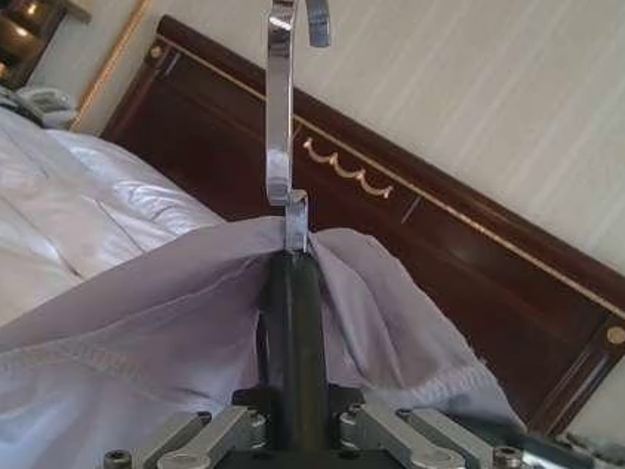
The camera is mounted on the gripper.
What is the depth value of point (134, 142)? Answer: 227 centimetres
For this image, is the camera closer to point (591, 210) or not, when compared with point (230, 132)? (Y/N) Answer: Y
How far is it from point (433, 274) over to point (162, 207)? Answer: 85 centimetres
